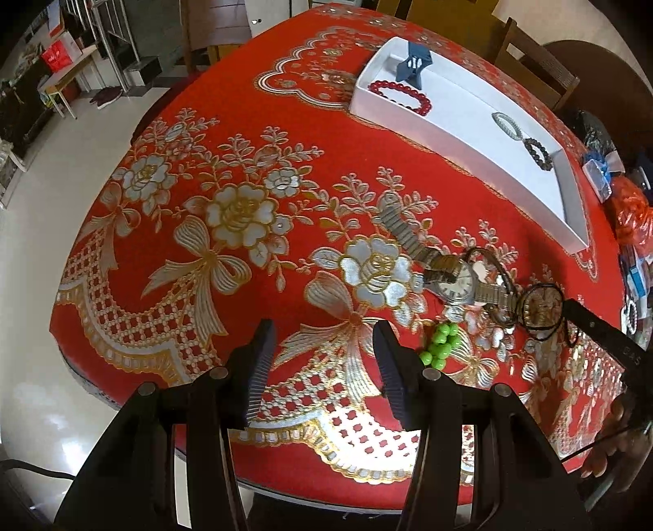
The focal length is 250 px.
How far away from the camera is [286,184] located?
177mm

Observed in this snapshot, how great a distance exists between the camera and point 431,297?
16.8cm

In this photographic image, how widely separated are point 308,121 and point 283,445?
0.253 metres

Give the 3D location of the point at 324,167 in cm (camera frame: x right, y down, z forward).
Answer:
(0.1, -7.8, 18.6)

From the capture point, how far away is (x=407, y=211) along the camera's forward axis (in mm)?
184

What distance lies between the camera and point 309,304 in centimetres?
15.6

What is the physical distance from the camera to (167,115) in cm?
18.7

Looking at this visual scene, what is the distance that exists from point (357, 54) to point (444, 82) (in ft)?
0.433

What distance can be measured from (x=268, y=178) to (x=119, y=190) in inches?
5.46

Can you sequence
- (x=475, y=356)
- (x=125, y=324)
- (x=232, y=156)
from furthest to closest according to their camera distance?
1. (x=232, y=156)
2. (x=475, y=356)
3. (x=125, y=324)

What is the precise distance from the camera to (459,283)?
16.1cm

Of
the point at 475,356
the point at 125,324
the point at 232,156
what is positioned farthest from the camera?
the point at 232,156

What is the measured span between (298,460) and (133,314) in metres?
0.148

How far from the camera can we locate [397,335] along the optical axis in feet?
0.513

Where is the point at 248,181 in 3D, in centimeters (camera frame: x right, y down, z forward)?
(-5.6, -6.3, 17.4)

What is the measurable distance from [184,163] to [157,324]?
128 millimetres

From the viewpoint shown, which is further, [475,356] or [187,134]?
[187,134]

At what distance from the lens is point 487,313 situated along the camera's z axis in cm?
16.9

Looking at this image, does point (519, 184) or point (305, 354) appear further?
point (519, 184)

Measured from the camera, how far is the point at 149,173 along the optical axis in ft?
0.548

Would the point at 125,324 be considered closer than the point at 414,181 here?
Yes

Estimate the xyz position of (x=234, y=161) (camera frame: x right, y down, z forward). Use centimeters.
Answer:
(-7.0, -8.4, 17.8)

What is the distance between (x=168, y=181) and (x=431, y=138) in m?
0.231
